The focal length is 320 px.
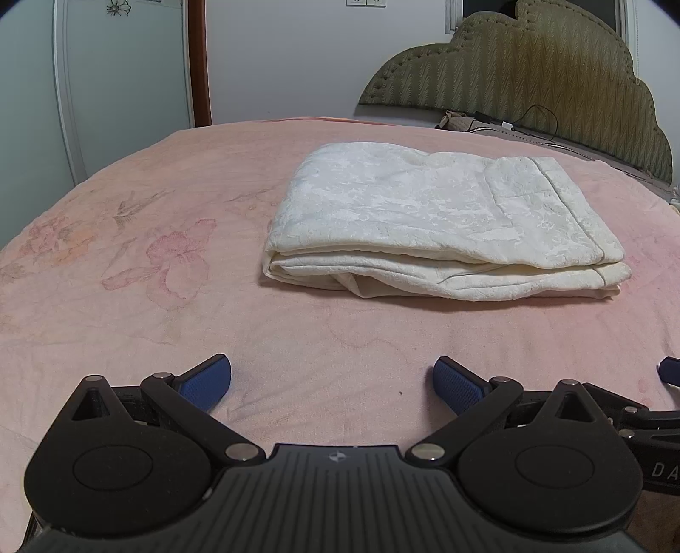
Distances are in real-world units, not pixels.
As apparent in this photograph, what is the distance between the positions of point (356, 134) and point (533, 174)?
0.34 metres

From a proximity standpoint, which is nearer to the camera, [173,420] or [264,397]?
[173,420]

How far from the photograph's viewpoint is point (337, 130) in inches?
21.02

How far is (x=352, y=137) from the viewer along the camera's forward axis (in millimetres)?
501

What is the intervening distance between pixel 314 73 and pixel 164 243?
4.524 feet

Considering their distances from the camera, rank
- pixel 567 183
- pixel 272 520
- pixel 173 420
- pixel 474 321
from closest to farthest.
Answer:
pixel 272 520, pixel 173 420, pixel 474 321, pixel 567 183

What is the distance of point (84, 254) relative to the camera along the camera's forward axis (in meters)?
0.21

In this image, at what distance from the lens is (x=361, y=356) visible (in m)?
0.17

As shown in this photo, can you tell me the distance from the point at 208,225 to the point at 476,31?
1.52m

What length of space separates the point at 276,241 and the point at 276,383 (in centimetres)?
8.6

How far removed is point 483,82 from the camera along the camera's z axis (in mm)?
1121

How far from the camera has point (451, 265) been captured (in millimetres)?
194

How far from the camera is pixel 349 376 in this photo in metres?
0.16

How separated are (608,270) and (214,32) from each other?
1.74 meters

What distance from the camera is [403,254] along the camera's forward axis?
0.648 feet

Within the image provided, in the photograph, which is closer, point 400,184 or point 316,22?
point 400,184

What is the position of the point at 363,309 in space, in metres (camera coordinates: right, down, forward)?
(0.017, 0.013, 0.196)

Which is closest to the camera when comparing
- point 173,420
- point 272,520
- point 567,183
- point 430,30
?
point 272,520

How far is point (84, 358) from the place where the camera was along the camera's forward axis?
0.473 ft

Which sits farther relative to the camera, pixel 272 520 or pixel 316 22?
pixel 316 22

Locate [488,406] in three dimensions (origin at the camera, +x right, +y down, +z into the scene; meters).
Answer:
(0.044, 0.034, 0.079)

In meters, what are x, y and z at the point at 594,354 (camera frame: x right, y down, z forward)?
(0.174, 0.045, 0.158)

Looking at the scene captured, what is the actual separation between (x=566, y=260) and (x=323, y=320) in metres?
0.18
